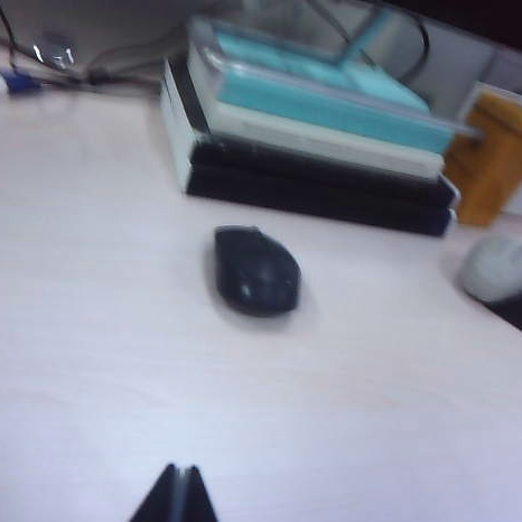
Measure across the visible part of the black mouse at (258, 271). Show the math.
Real span ≈ 6.1 cm
Edge pixels: (214, 271), (300, 271)
Span in the image = 300 − 214 = 86 px
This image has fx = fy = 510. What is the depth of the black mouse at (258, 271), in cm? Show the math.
Depth = focal length × real span / span in the image = 510 × 6.1 / 86 = 36.2 cm
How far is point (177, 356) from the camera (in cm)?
29.9
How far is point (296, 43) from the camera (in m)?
0.59
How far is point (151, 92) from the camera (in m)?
0.63
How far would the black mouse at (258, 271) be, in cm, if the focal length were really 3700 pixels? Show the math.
Depth = focal length × real span / span in the image = 3700 × 6.1 / 86 = 262.4 cm
